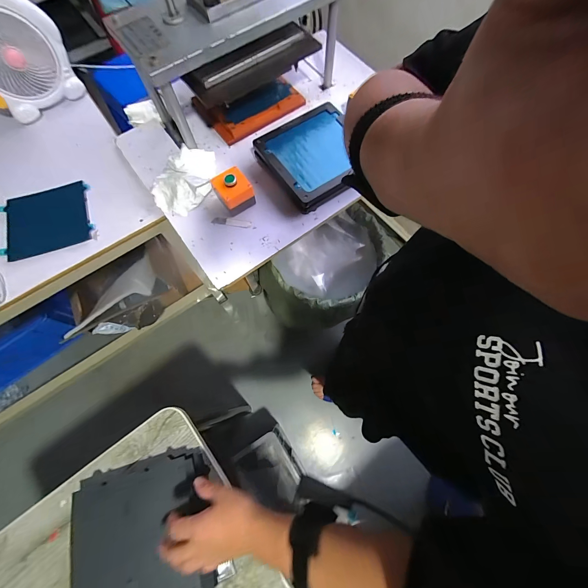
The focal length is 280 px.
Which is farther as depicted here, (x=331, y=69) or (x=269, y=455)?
(x=269, y=455)

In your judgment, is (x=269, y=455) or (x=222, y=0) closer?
(x=222, y=0)

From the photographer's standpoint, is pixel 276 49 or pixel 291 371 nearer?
pixel 276 49

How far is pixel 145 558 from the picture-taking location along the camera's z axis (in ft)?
1.336

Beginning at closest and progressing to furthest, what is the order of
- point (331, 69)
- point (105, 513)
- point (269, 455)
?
1. point (105, 513)
2. point (331, 69)
3. point (269, 455)

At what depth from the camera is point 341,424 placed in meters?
1.118

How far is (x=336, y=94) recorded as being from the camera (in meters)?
0.801

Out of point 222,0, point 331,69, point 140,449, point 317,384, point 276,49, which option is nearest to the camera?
point 140,449

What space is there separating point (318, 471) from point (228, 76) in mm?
1209

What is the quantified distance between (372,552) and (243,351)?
0.957 meters

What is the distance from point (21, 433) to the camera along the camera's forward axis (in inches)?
42.25

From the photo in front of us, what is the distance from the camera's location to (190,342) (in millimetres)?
1218

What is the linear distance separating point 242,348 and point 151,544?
779 millimetres

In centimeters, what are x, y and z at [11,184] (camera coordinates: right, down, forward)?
(-74.0, -28.8, 73.1)

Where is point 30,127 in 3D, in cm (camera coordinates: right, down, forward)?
(-71.8, -45.2, 76.0)

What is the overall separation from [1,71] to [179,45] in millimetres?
516

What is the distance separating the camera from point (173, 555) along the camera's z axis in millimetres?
348

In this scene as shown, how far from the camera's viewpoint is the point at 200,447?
491 mm

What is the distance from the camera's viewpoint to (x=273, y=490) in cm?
93.5

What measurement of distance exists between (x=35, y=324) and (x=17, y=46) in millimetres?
849

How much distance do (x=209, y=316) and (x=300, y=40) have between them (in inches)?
39.96

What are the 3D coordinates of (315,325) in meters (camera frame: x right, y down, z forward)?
(0.078, 0.115, 1.016)

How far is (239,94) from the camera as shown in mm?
654
